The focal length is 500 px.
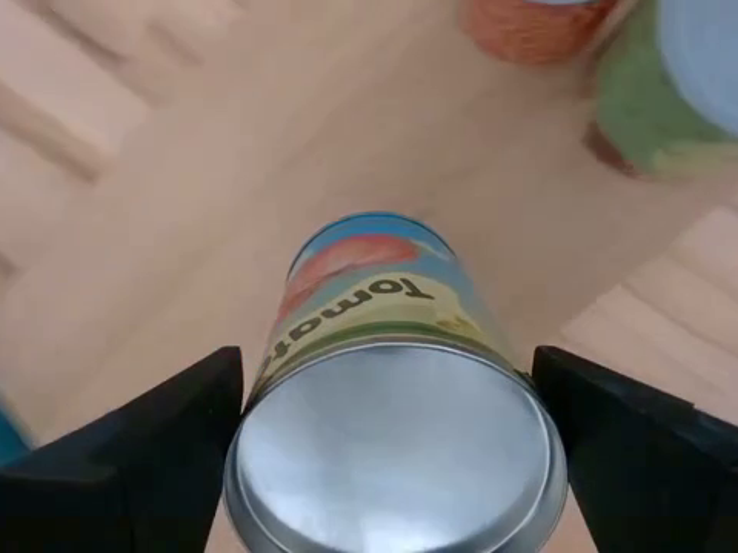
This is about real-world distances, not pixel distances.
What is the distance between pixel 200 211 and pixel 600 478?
0.209m

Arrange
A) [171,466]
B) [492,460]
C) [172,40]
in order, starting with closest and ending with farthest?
[171,466], [492,460], [172,40]

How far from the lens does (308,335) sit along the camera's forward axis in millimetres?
92

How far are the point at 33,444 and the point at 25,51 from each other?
0.771 ft

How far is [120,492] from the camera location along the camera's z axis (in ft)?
0.188

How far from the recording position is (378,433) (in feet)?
0.292

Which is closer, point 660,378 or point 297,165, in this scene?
point 297,165

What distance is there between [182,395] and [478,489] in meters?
0.056

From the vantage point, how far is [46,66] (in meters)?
0.291

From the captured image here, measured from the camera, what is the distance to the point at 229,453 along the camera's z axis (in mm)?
89

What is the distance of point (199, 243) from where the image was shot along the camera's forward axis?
0.242 meters

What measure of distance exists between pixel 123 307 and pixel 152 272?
0.026 meters

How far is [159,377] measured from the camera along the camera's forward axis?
25.3 centimetres

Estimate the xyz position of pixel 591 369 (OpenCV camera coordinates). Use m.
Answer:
(0.041, 0.017, 0.094)

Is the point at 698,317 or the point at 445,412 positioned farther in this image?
the point at 698,317

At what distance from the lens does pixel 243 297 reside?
0.791 ft

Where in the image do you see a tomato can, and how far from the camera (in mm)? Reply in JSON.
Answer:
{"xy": [389, 401], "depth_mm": 87}

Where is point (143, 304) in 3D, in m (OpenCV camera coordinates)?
(-0.116, 0.015, 0.250)
